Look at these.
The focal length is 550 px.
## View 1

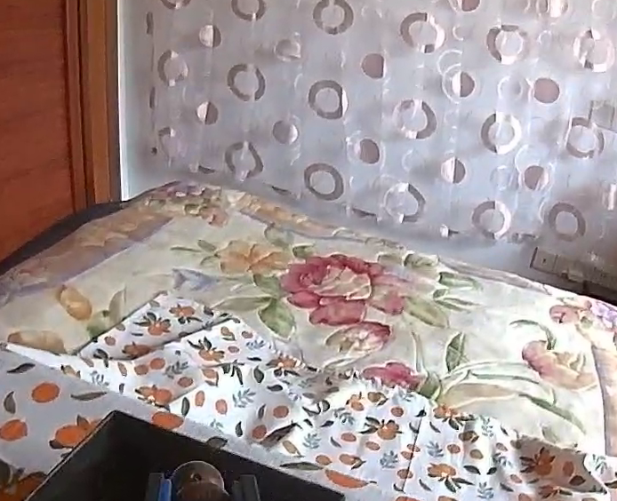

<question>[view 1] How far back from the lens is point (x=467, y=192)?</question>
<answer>Roughly 1.99 metres from the viewpoint.</answer>
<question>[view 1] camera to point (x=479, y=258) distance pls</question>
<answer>2.05 metres or so.</answer>
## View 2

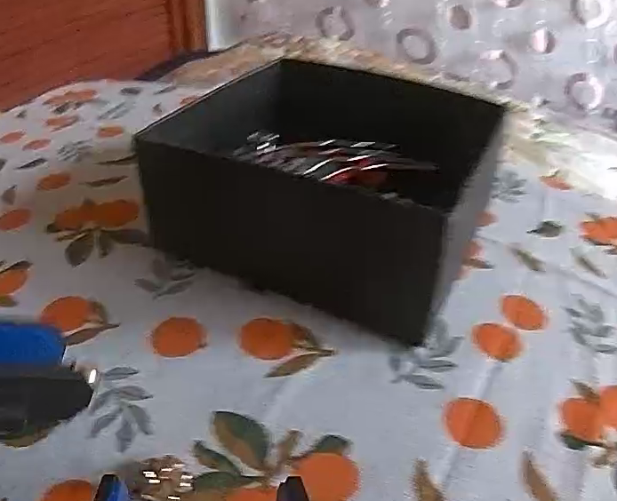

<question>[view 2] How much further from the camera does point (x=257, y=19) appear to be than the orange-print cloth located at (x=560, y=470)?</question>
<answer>Estimated 2.05 metres.</answer>
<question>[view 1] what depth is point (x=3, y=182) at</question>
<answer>About 1.03 metres from the camera.</answer>
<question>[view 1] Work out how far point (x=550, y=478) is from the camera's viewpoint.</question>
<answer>Approximately 0.66 metres.</answer>
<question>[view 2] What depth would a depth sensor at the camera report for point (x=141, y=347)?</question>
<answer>It's roughly 0.19 metres from the lens.</answer>
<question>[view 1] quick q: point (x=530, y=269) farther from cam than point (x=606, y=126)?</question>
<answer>Yes.</answer>
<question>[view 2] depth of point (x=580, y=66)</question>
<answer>Close to 1.77 metres.</answer>
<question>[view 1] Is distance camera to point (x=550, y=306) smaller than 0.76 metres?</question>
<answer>No.</answer>
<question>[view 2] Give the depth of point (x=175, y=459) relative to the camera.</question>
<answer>Looks like 0.15 metres.</answer>
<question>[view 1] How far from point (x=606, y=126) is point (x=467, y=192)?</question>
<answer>roughly 0.60 metres</answer>
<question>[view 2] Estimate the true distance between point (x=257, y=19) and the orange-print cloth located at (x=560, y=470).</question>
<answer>The distance is about 2.33 metres.</answer>
